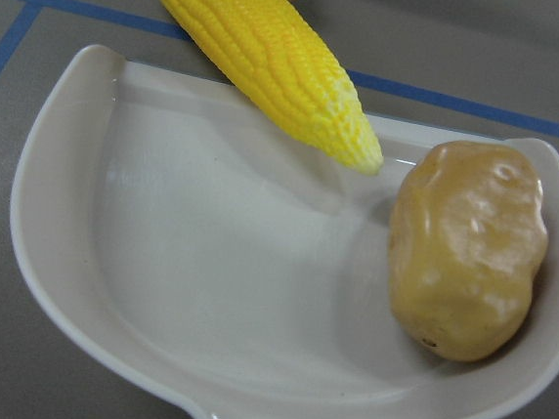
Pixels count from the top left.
Measured from the camera, the farther of the spot at (438,183) and the spot at (387,190) is the spot at (387,190).
Measured from the camera, the farther of the spot at (223,139) and the spot at (321,7) is the spot at (321,7).
The spot at (331,133) has a depth from the camera of two hundred four millimetres.
